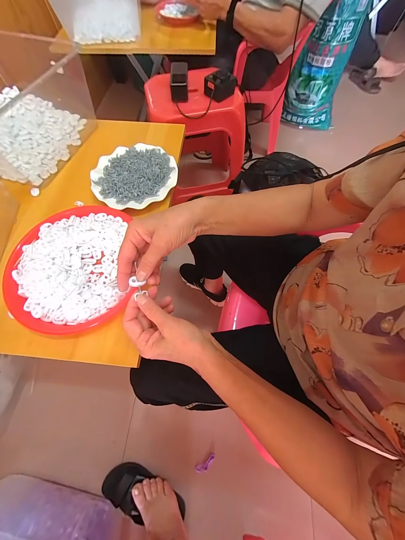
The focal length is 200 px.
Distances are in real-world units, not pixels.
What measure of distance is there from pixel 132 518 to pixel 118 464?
5.03 inches

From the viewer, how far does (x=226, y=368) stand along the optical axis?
245 mm

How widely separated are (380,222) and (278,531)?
0.896 meters

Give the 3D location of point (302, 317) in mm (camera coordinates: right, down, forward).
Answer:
(164, 78, 330)

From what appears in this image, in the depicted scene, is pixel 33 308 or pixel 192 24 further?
pixel 192 24

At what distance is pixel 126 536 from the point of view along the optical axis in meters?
0.536

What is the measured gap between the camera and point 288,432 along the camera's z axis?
0.229 m

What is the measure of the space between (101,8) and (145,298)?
984 millimetres

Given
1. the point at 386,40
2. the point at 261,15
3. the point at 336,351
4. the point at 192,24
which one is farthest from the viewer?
the point at 386,40

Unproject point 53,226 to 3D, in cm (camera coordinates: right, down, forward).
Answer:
(-28.6, -8.4, 38.4)

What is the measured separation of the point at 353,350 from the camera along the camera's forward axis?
24.5 cm

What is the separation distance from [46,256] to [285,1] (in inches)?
41.42

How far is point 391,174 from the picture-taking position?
0.219 m

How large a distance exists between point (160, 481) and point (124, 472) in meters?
0.118

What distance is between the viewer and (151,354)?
24.5 cm

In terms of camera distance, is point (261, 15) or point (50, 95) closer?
point (50, 95)

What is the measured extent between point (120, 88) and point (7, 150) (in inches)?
57.48

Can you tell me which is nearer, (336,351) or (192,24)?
(336,351)

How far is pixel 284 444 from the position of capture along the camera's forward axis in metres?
0.224

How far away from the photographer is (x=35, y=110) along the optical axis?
516 millimetres

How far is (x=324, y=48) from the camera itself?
3.074 feet

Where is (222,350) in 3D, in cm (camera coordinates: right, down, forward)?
(2.6, 10.5, 26.1)

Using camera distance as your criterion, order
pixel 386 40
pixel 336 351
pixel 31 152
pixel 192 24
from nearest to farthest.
pixel 336 351 < pixel 31 152 < pixel 192 24 < pixel 386 40
